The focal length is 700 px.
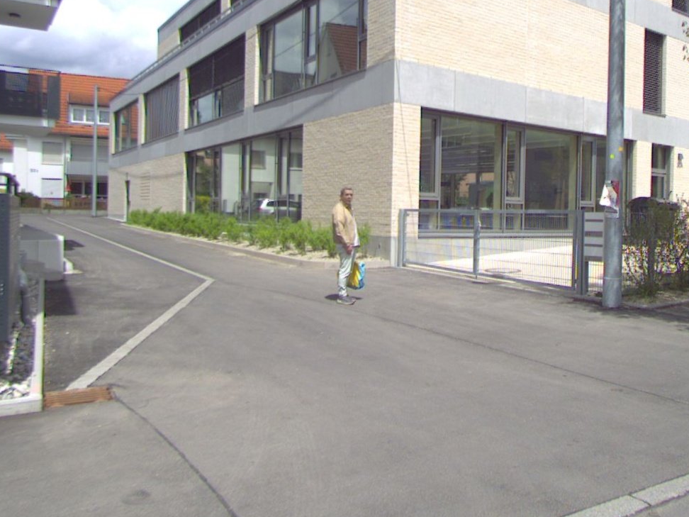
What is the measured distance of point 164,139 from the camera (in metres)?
34.1

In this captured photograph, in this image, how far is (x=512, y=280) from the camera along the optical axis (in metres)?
12.8

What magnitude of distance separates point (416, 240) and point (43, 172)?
47433mm

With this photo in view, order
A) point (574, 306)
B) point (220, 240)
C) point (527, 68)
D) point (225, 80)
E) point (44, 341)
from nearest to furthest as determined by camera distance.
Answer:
point (44, 341) < point (574, 306) < point (527, 68) < point (220, 240) < point (225, 80)

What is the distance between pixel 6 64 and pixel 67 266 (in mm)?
5886

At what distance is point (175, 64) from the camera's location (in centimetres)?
3223

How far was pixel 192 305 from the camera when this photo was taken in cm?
1029

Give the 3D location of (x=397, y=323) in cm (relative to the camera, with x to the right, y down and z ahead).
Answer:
(67, 76, 882)

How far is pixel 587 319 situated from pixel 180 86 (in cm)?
2621

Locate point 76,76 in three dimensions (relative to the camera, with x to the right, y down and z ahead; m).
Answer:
(-22.38, -14.75, 59.88)

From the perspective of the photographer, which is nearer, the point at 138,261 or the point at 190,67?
the point at 138,261

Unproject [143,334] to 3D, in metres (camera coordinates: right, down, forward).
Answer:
(-2.21, 0.79, 8.04)

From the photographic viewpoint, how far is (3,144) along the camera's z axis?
2697 inches

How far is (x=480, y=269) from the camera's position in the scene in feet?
44.3

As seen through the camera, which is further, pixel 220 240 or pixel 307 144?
pixel 220 240

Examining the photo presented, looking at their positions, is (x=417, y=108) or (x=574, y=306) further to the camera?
(x=417, y=108)

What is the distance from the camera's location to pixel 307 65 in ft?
67.3

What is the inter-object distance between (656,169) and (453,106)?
32.3ft

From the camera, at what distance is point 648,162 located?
21842 mm

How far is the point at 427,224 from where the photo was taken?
49.2 ft

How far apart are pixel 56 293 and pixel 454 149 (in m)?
18.3

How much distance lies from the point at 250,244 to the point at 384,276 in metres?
7.02

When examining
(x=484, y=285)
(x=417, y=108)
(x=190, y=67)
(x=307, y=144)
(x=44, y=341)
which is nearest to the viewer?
(x=44, y=341)
